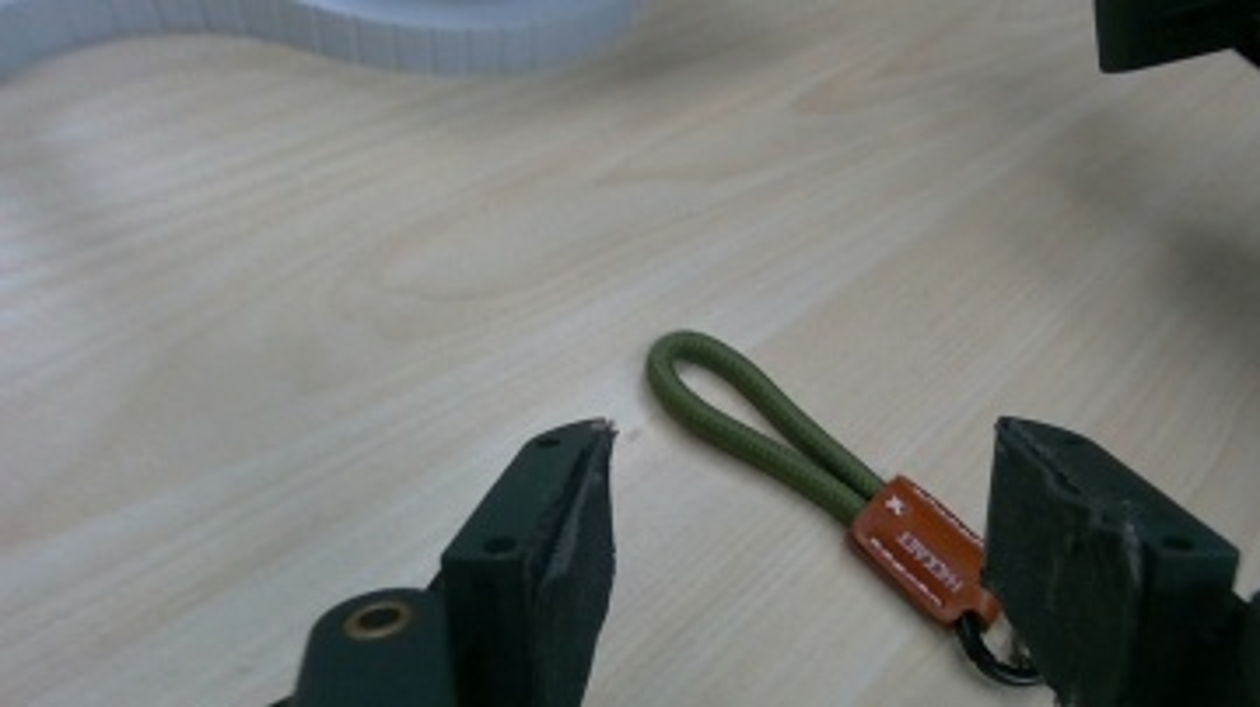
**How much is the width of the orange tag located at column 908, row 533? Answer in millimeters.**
Around 22 millimeters across.

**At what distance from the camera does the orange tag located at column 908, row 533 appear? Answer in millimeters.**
It's roughly 180 millimeters from the lens.

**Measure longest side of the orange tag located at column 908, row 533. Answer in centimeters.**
Roughly 4.0 centimeters at its longest.

